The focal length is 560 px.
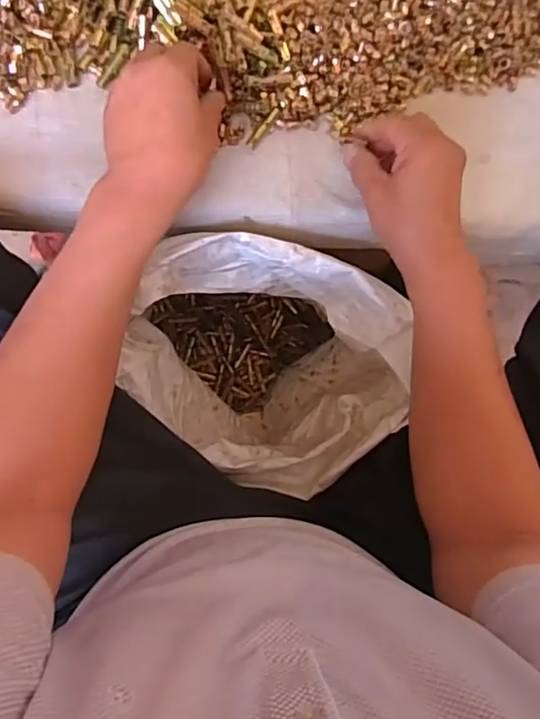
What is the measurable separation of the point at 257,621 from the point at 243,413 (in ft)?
1.640

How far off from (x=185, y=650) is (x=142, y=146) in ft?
1.040

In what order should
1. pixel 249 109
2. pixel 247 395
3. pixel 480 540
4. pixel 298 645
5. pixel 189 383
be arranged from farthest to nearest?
pixel 247 395 → pixel 189 383 → pixel 249 109 → pixel 480 540 → pixel 298 645

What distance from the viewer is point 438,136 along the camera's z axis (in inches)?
17.13

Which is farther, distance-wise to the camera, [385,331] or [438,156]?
[385,331]

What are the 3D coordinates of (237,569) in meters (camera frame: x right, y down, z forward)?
(-0.022, 0.143, 0.379)

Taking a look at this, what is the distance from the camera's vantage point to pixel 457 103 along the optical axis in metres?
0.515

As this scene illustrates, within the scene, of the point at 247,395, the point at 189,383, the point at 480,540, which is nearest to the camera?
the point at 480,540

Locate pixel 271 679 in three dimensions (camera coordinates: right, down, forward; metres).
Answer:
(0.001, 0.159, 0.275)

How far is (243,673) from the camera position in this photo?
279 mm

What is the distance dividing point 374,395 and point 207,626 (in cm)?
33.6

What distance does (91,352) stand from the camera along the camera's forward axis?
1.218 ft

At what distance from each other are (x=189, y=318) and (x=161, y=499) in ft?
1.223

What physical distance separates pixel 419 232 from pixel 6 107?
1.128 ft

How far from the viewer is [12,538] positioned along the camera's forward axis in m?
0.325

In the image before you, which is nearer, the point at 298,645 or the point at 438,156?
the point at 298,645

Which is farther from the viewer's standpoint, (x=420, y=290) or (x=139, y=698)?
(x=420, y=290)

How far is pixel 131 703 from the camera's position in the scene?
25.7 cm

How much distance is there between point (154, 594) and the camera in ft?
1.149

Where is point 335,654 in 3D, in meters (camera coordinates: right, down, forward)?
(0.035, 0.159, 0.299)

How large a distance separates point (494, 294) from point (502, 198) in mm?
630

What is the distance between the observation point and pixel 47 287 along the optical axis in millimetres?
370

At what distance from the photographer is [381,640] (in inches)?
12.17
